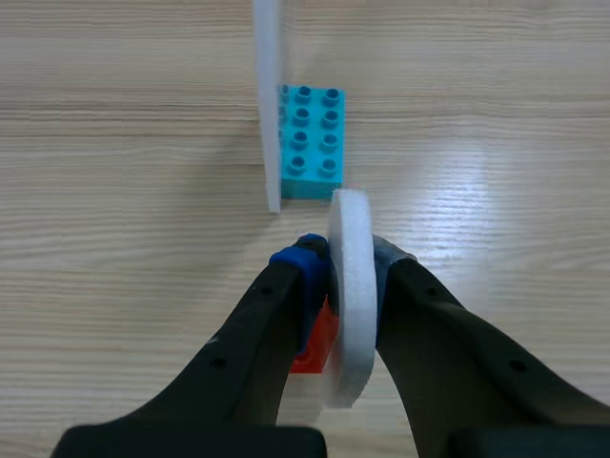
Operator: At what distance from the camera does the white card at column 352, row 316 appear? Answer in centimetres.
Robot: 11.1 cm.
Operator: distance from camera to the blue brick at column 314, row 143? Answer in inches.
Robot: 7.7 in.
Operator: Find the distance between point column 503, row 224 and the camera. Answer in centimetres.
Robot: 20.4 cm.
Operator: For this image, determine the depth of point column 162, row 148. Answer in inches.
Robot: 8.7 in.
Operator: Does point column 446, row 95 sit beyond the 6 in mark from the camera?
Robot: Yes.
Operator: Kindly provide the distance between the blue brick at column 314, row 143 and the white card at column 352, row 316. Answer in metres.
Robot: 0.112 m.
